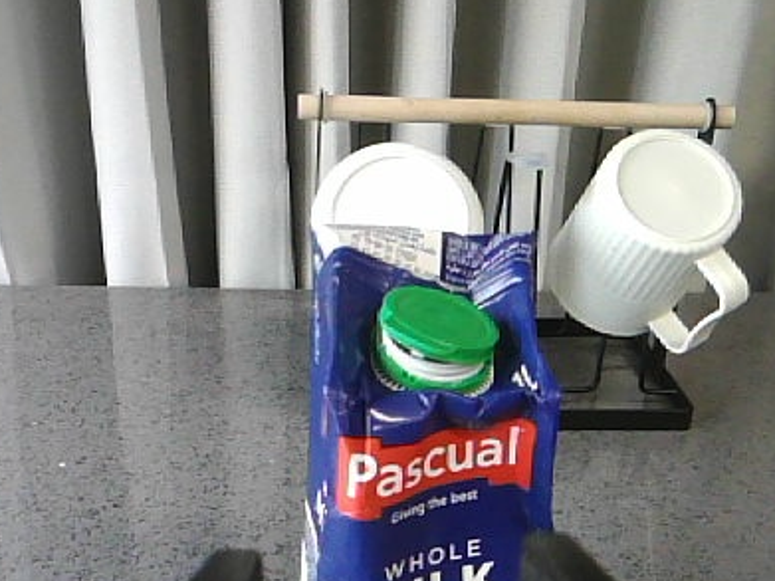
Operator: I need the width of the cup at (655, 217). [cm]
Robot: 9.8 cm
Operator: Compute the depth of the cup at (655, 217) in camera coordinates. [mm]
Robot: 490 mm
